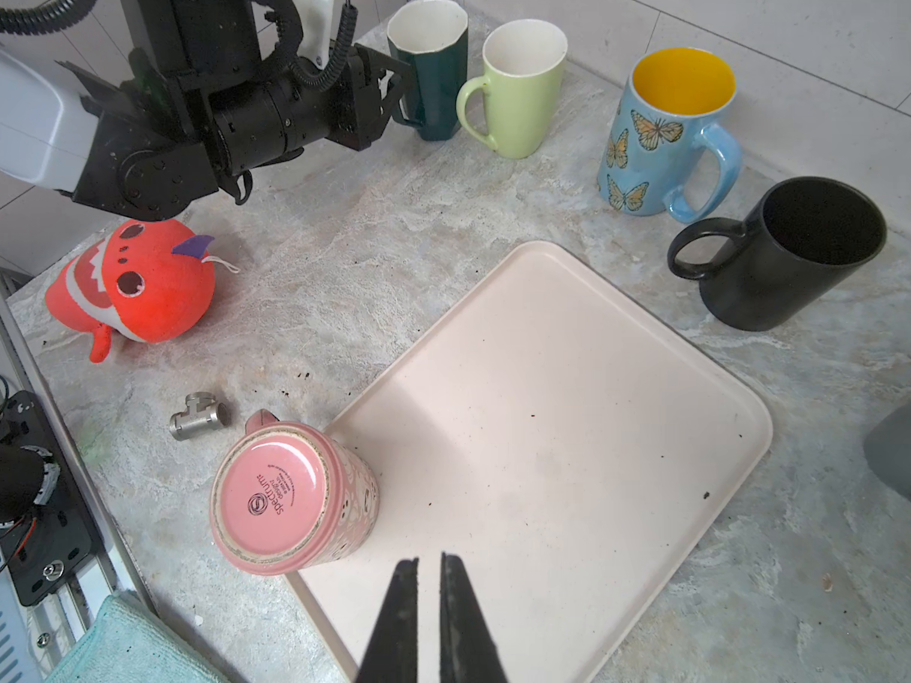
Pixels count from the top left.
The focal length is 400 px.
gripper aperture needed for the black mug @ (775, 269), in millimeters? approximately 85 millimeters
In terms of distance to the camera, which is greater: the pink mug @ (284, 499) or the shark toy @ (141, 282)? the shark toy
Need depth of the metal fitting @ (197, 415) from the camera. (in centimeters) approximately 37.9 centimeters
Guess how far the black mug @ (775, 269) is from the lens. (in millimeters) approximately 308 millimeters
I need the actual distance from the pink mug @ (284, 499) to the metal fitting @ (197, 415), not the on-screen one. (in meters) approximately 0.184 meters
